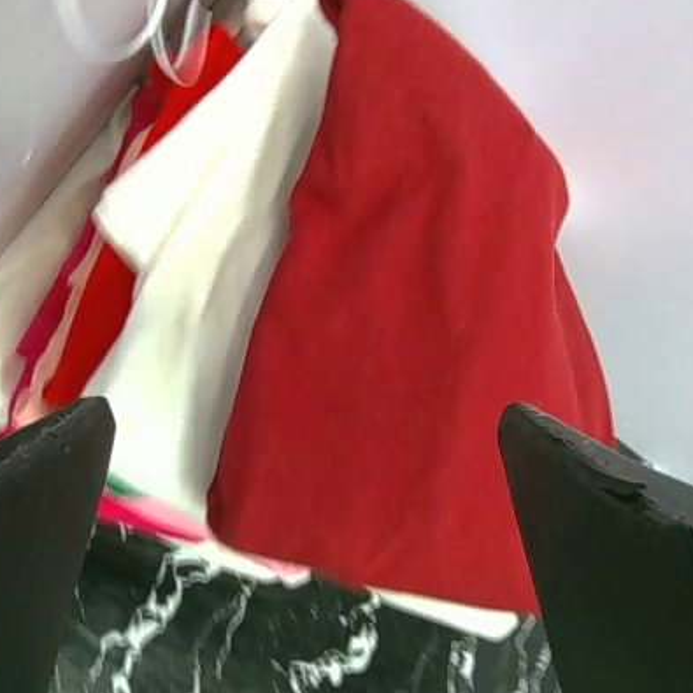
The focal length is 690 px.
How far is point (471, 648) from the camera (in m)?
0.48
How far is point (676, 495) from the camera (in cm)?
9.5
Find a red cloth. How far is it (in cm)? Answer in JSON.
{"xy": [421, 311], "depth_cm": 25.5}
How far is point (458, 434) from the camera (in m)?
0.27
